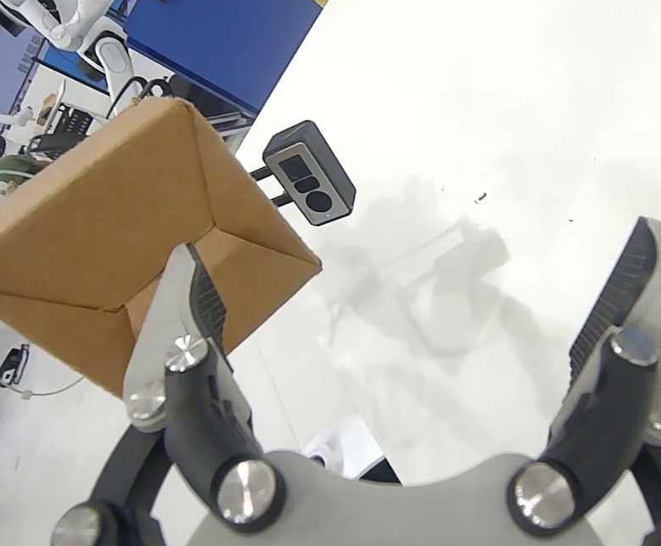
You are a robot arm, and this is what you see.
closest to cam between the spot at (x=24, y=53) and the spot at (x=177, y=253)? Of the spot at (x=24, y=53) and the spot at (x=177, y=253), the lower depth value goes to the spot at (x=177, y=253).
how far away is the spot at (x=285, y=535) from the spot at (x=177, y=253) A string stretched from the spot at (x=177, y=253) to the spot at (x=285, y=535) would measure 8.2cm.
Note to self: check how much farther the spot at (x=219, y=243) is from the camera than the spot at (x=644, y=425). Taking the spot at (x=644, y=425) as the reference, the spot at (x=219, y=243) is farther away by 9.3cm.
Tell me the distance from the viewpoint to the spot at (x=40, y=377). The spot at (x=40, y=377) lies at roughly 391.1cm from the camera.
